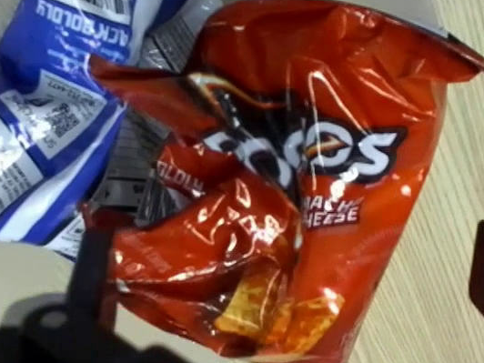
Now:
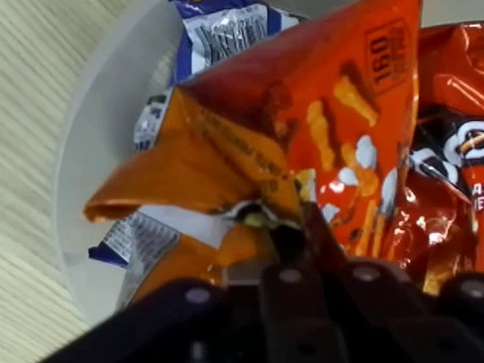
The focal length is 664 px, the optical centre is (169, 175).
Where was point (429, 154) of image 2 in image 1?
[265, 146]
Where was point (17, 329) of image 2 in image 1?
out of view
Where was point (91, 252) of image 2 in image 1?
out of view
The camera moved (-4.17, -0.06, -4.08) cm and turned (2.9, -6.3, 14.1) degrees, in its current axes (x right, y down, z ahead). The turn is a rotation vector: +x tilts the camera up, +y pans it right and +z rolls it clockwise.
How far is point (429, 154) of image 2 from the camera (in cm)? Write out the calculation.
In image 1: (265, 146)
Lens distortion: small
Corrected for the turn = (265, 146) rotated by (-2.9, 6.3, -14.1) degrees = (334, 147)
Parallax in x = 334 − 429 = -95 px
Pixels from centre = 334 − 169 = 165 px
Depth = (focal length × move right − pixels from centre × move ahead) ÷ parallax = (664 × (-4.17) − 165 × (-4.08)) ÷ (-95) = (-2768.88 − (-673.2)) ÷ (-95) = -2095.68 ÷ (-95) = 22.1 cm
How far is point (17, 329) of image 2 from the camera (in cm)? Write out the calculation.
In image 1: out of view, so can't triangulate
Depth ≈ 35.6 cm
